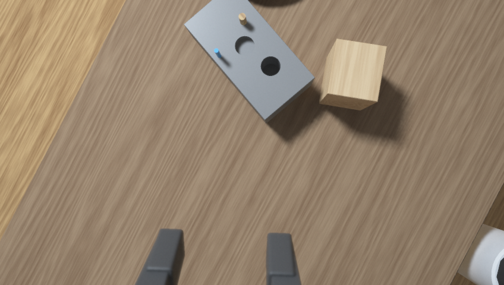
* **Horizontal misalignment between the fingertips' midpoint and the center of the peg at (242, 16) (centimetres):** 19.9 cm
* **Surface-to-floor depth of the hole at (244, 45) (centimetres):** 1.0 cm
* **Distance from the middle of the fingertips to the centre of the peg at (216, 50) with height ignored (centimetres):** 16.4 cm
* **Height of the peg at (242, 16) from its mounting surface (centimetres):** 1.9 cm
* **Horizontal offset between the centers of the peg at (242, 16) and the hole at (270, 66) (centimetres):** 6.5 cm
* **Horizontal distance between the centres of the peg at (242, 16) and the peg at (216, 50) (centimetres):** 5.2 cm
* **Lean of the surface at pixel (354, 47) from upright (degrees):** 90°
